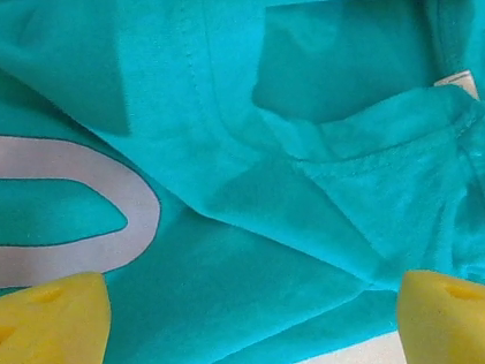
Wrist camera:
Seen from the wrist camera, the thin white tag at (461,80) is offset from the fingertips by 4 in right.
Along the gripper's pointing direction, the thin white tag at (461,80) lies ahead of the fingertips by 5 in.
